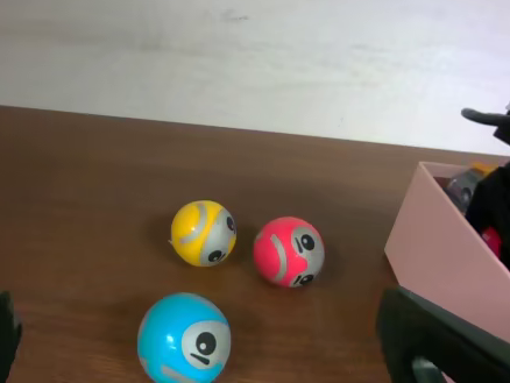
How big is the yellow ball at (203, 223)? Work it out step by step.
Actual span ~ 5.7 cm
Edge pixels: (203, 200), (203, 266)
Span in the image = 266 - 200 = 66 px
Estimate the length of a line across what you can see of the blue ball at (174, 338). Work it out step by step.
Actual span ~ 5.5 cm
Edge pixels: (139, 338), (229, 338)
Span in the image = 229 - 139 = 90 px
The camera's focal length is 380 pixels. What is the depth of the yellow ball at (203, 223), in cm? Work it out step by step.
Distance from the camera = focal length * actual span / span in the image = 380 * 5.7 / 66 = 32.8 cm
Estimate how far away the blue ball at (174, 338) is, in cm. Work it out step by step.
Distance from the camera = focal length * actual span / span in the image = 380 * 5.5 / 90 = 23.2 cm
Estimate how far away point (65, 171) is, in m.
0.49
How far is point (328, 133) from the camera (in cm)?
63.0
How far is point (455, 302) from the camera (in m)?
0.26
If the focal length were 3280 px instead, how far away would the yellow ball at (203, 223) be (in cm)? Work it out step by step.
Distance from the camera = focal length * actual span / span in the image = 3280 * 5.7 / 66 = 283.3 cm
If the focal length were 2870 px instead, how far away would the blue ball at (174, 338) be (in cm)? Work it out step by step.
Distance from the camera = focal length * actual span / span in the image = 2870 * 5.5 / 90 = 175.4 cm
